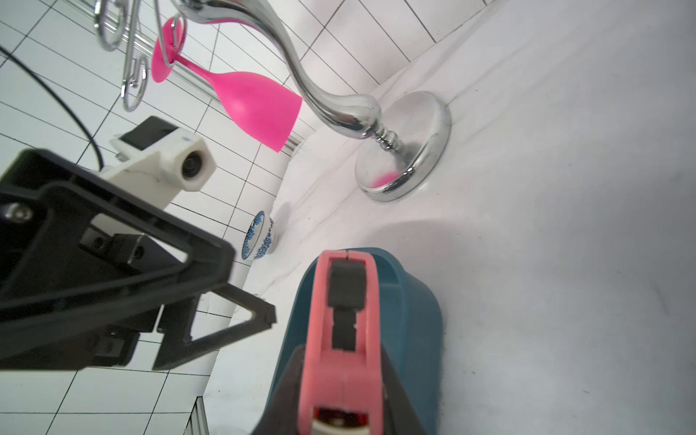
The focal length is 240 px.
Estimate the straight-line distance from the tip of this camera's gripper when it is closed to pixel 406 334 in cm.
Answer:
8.3

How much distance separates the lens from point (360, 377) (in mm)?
62

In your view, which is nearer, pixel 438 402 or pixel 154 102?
pixel 438 402

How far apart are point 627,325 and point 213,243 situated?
0.217 meters

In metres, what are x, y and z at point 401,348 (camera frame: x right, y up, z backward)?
(0.041, -0.080, -0.159)

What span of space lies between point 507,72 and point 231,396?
66.4cm

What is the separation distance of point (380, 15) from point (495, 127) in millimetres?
280

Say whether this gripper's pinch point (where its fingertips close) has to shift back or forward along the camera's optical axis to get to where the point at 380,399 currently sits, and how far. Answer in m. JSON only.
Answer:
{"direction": "back", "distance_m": 0.034}

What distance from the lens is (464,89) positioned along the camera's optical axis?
0.298 meters

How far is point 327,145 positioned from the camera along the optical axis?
0.597m

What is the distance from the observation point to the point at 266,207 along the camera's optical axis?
790 millimetres

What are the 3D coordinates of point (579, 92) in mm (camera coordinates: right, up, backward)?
(192, 93, -194)

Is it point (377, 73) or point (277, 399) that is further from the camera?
point (377, 73)

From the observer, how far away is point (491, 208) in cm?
21.3

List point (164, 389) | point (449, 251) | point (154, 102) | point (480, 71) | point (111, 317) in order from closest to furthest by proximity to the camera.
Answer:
point (111, 317)
point (449, 251)
point (480, 71)
point (164, 389)
point (154, 102)

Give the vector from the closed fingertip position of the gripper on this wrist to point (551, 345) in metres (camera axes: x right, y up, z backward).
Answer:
(0.131, -0.023, -0.055)

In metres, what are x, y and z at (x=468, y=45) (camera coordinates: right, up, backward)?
(0.174, 0.215, -0.325)

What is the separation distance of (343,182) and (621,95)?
0.344 meters

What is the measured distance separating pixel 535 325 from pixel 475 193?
4.43 inches

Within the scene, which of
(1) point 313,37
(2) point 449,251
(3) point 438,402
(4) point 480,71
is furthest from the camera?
(1) point 313,37

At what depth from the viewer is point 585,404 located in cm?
13.1

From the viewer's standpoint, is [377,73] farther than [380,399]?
Yes

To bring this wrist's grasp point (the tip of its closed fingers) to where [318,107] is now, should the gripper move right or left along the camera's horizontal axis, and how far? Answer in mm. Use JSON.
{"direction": "left", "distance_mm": 24}

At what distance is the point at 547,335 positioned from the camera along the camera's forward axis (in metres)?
0.153

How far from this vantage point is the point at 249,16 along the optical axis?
22.9 cm

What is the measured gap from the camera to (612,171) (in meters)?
0.159

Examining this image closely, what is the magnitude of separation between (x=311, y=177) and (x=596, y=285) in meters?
0.527
